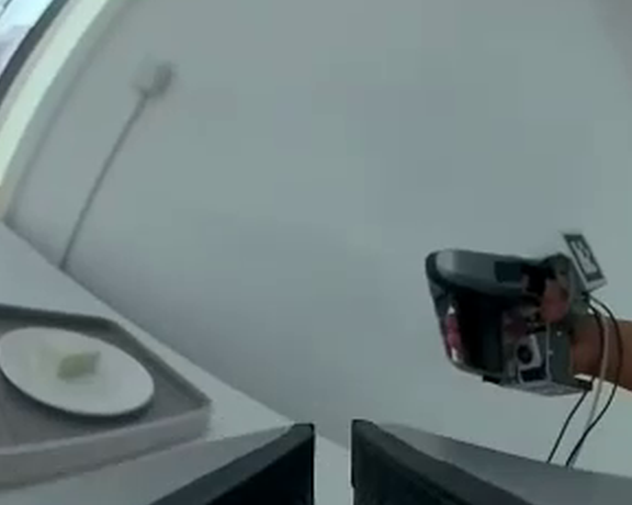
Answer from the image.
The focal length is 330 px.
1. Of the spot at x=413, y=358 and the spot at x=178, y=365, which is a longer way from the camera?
spot at x=413, y=358
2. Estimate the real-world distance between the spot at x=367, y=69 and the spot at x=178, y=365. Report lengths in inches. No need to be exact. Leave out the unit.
27
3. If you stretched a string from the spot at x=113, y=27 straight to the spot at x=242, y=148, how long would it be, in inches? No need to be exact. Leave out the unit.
26
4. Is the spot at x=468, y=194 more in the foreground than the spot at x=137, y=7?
yes
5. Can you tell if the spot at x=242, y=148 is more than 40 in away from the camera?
no
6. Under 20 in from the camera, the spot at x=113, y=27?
no
